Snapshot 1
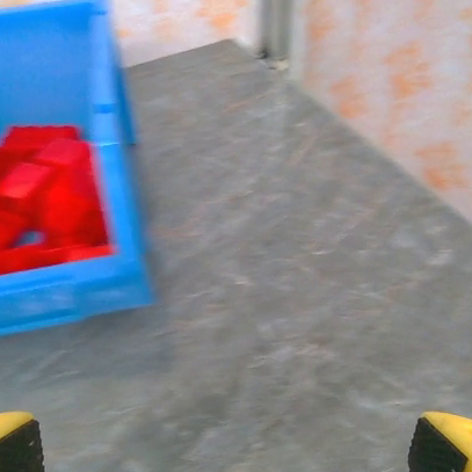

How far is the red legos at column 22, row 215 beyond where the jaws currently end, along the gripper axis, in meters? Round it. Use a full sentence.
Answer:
In the pointing direction, the distance still to close between the jaws and the red legos at column 22, row 215 is 0.23m.
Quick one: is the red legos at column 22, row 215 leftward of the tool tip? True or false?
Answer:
true
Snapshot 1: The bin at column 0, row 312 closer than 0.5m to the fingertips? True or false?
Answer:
true
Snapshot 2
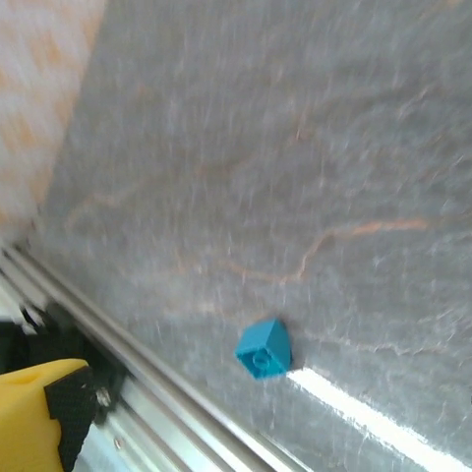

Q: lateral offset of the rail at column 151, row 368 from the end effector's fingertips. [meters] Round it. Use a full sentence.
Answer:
The left/right gap between the gripper fingers and the rail at column 151, row 368 measures 0.13m left.
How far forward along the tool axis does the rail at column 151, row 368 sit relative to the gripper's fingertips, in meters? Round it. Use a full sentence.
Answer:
The axial distance from the jaws to the rail at column 151, row 368 is 0.22m.
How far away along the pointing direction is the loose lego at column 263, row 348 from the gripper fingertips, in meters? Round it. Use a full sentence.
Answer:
Only counting the approach direction, the loose lego at column 263, row 348 is forward of the fingertip plane by 0.15m.
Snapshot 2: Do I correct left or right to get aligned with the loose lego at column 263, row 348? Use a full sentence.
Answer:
To reach the loose lego at column 263, row 348, the hand has to go left.
